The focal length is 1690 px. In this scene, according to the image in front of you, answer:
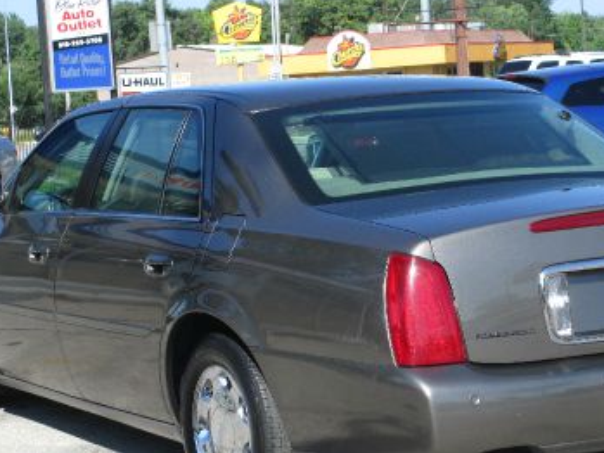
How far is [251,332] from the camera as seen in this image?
5330 mm

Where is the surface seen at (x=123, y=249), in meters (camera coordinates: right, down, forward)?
(-0.65, 0.09, 6.19)

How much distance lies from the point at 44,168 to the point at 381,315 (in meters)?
2.85

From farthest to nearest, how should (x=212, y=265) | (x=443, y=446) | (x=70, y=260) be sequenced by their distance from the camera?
(x=70, y=260), (x=212, y=265), (x=443, y=446)

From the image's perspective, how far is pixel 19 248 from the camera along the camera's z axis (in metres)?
7.13

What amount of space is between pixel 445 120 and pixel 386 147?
34cm

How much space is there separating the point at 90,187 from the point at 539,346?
243 cm

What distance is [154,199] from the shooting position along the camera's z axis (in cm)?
619

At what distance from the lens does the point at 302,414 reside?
5158 millimetres

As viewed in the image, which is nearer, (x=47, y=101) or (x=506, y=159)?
(x=506, y=159)

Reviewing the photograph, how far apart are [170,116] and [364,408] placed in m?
1.80

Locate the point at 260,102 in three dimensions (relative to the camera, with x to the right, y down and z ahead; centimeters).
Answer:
(-15, -43, 596)

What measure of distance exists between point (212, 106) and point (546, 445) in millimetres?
1892

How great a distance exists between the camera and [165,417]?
606 centimetres

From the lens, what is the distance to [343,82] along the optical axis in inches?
250

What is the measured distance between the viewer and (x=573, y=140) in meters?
6.09

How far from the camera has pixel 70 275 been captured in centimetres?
660

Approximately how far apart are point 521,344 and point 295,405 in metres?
0.76

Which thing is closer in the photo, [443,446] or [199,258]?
[443,446]

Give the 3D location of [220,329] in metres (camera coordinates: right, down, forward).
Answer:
(-0.27, 0.34, 5.63)

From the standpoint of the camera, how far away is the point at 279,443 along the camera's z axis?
5323 millimetres

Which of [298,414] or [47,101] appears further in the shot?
[47,101]

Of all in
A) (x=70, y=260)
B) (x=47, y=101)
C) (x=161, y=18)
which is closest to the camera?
(x=70, y=260)
